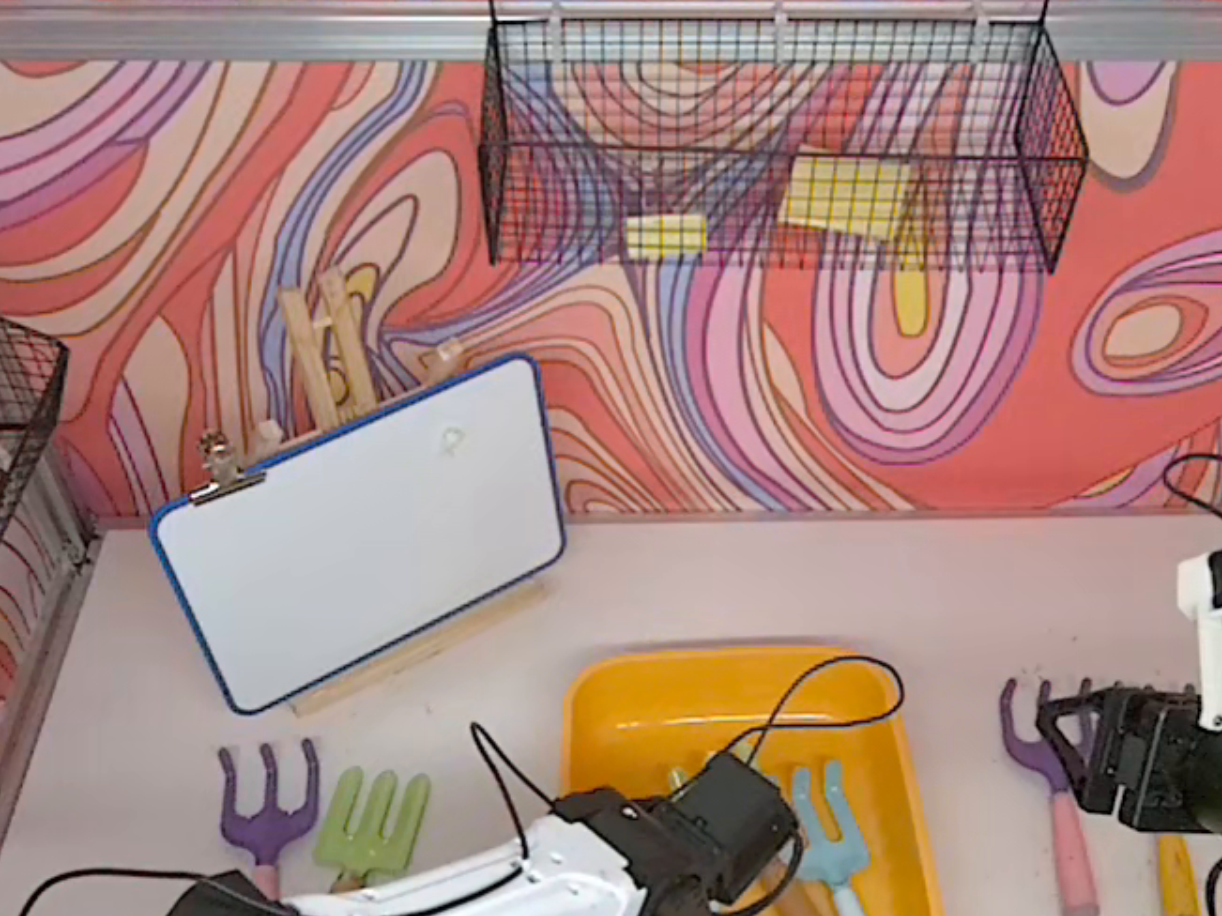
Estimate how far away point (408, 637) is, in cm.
110.2
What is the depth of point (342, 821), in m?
1.032
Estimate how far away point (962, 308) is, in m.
1.111
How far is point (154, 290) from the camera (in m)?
1.085
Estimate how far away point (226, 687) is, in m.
1.022
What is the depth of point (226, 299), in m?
1.093
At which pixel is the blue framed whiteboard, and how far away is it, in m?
(271, 567), 0.928 m
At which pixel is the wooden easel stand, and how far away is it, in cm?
(329, 331), 92.3 cm
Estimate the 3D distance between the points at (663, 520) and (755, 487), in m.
0.090
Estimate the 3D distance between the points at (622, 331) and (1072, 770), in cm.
57.8
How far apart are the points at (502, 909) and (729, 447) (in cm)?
70.5
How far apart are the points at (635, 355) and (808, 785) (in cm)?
38.8
